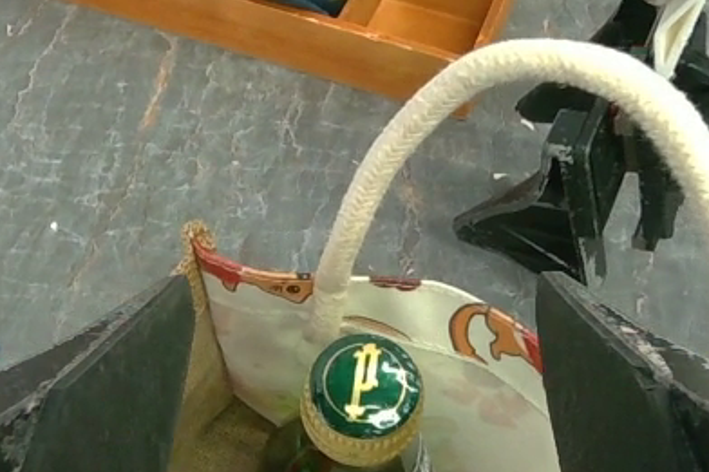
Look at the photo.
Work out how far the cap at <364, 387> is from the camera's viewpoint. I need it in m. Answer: about 0.155 meters
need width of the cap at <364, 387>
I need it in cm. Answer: about 2.6 centimeters
